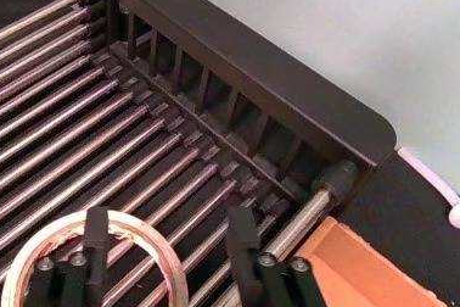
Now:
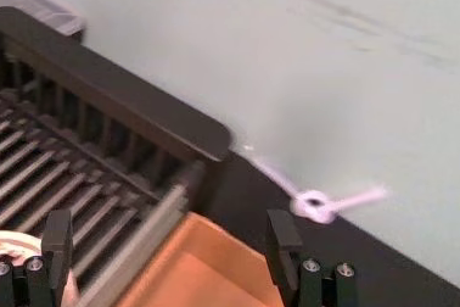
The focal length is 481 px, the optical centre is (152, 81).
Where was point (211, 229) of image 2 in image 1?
[351, 240]
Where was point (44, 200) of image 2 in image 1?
[154, 175]
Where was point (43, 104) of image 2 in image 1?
[156, 62]
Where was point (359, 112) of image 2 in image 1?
out of view
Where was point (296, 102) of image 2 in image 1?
out of view
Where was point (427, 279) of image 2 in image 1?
out of view
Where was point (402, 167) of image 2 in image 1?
out of view
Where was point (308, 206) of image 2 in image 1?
out of view
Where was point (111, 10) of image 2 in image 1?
out of view
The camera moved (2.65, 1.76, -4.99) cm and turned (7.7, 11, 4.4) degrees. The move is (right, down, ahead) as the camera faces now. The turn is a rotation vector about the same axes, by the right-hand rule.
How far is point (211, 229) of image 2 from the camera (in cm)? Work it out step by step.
Match in image 1: (351, 240)
Lens distortion: small
With the camera's turn undone = (351, 240) rotated by (-7.7, -11, -4.4) degrees = (271, 291)
Shift in y = 291 - 229 = 62 px
Pixels from centre = 291 - 81 = 210 px
Depth = (focal length * move down - pixels from centre * move ahead) / shift = (481 * 1.76 - 210 * (-4.99)) / 62 = (846.56 - (-1047.9)) / 62 = 1894.46 / 62 = 30.6 cm
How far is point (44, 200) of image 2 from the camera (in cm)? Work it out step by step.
Match in image 1: (154, 175)
Lens distortion: small
With the camera's turn undone = (154, 175) rotated by (-7.7, -11, -4.4) degrees = (69, 250)
Shift in y = 250 - 200 = 50 px
Pixels from centre = 250 - 81 = 169 px
Depth = (focal length * move down - pixels from centre * move ahead) / shift = (481 * 1.76 - 169 * (-4.99)) / 50 = (846.56 - (-843.31)) / 50 = 1689.87 / 50 = 33.8 cm
